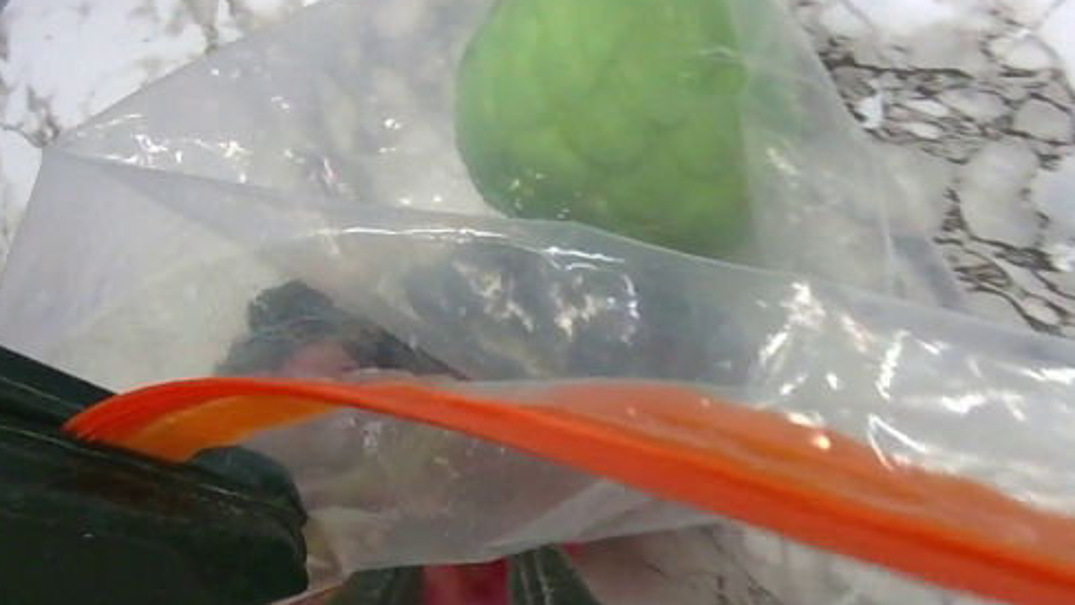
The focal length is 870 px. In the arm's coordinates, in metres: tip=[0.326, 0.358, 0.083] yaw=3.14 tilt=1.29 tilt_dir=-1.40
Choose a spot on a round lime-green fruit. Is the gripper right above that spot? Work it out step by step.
Round lime-green fruit: pixel (616, 82)
Where the gripper would land: (465, 541)
Gap right in the image ~ 0.032 m
Gap up in the image ~ 0.088 m
Image right, in the arm's axes = (cos(yaw), sin(yaw)) = (cos(3.14), sin(3.14)) = (-1.000, 0.002)
Image up, in the arm's axes = (-sin(yaw), cos(yaw)) = (-0.002, -1.000)
Move = gap right * image right + gap up * image up = 0.032 * (-1.000, 0.002) + 0.088 * (-0.002, -1.000) = (-0.032, -0.088) m
Target = tip + move = (0.326, 0.358) + (-0.032, -0.088) = (0.294, 0.270) m
Length of the move = sqrt((-0.032)**2 + (-0.088)**2) = 0.094 m
Lined up (within 0.02 m)? 0.094 >= 0.02, so no
